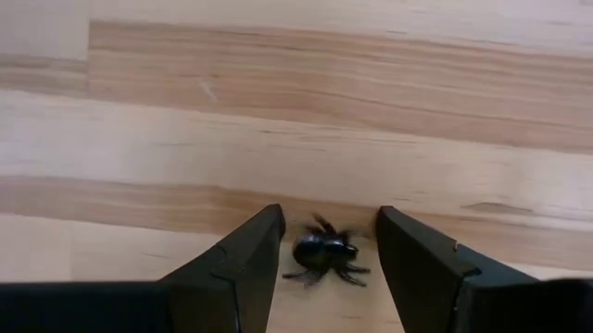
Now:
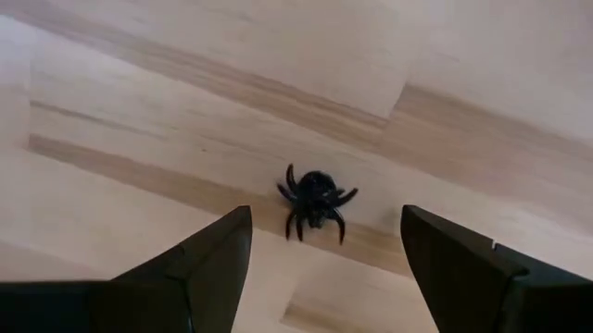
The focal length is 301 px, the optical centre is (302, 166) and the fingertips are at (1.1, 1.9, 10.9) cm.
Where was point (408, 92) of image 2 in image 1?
[96, 28]
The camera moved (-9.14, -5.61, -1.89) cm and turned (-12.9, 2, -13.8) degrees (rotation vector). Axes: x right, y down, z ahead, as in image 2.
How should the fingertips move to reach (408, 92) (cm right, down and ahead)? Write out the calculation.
Match in image 1: (96, 28)
Lens distortion: small
With the camera's turn undone = (96, 28) rotated by (12.9, -2, 13.8) degrees = (99, -130)
Shift in x = 99 - 408 = -309 px
Pixels from centre = 99 - 302 = -203 px
Depth = (focal length * move right - pixels from centre * move ahead) / shift = (301 * (-9.14) - (-203) * (-1.89)) / (-309) = (-2751.14 - 383.67) / (-309) = -3134.81 / (-309) = 10.1 cm
Right of the camera = (x - centre x) * depth / focal length = (408 - 302) * 10.1 / 301 = 3.6 cm
Down from the camera = (y - centre y) * depth / focal length = (92 - 166) * 10.1 / 301 = -2.5 cm
From the fingertips = (right, down, depth) - fingertips = (3.6, -2.5, 10.1) - (1.1, 1.9, 10.9) = (2.5, -4.4, -0.8) cm
Between the fingers? no
